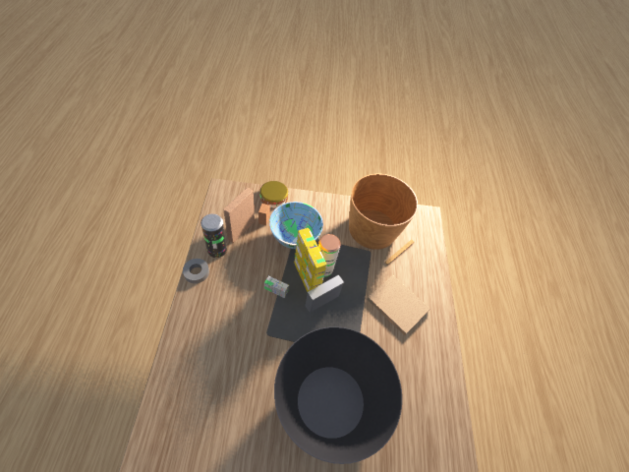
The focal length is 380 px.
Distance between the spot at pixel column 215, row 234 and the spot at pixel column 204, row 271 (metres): 0.11m
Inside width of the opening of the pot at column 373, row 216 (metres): 0.18m
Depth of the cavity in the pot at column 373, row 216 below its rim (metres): 0.14m
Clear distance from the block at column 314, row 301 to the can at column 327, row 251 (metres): 0.04m
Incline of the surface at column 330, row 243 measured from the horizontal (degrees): 0°
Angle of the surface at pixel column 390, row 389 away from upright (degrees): 20°
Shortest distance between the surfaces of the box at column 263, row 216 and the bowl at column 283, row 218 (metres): 0.03m
